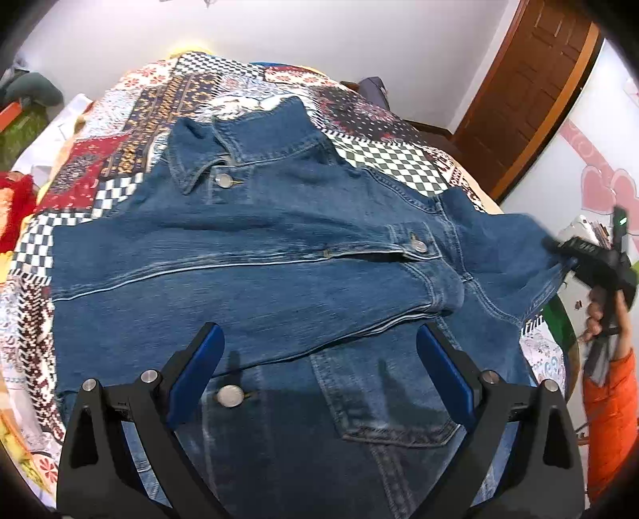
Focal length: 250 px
Estimate, in the real 3D scene, the distance from the jacket at pixel 279,255 to the surface at 292,297. No need to be exact.
0.04 m

What is the depth value of the surface at 292,297? No need to be exact.
0.20 m

the depth at the jacket at pixel 279,255? No need to be exact.
0.22 m

What's the camera's distance to the surface at 247,356? No need to be exact.
0.16 m

